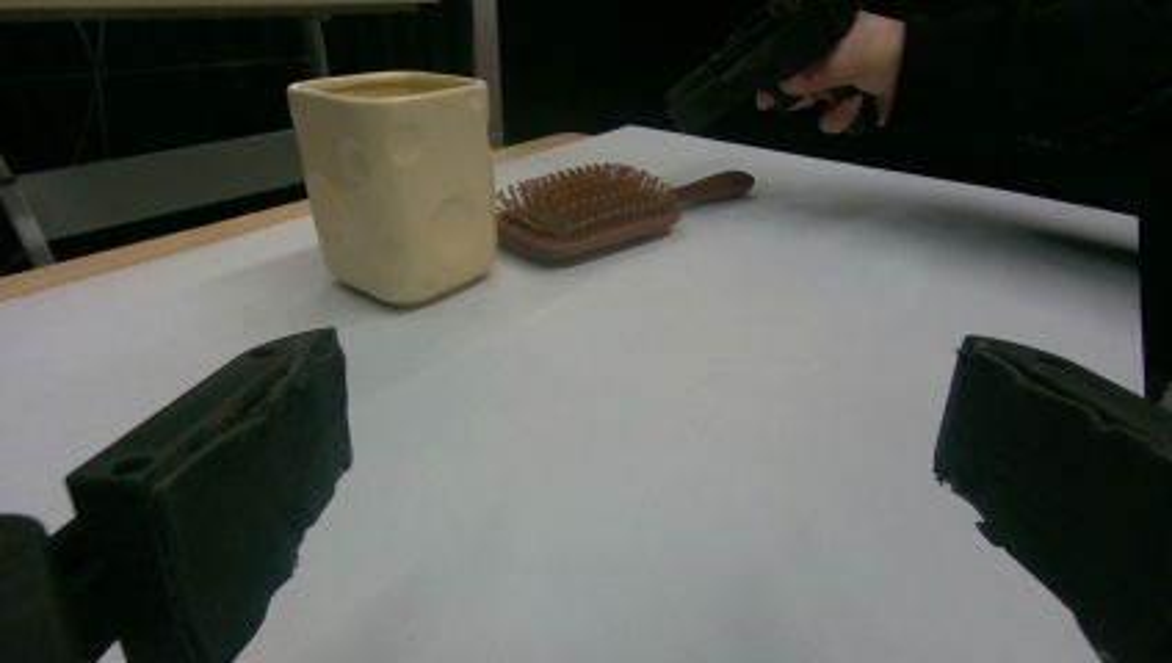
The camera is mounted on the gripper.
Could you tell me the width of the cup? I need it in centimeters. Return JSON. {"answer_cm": 9.6}
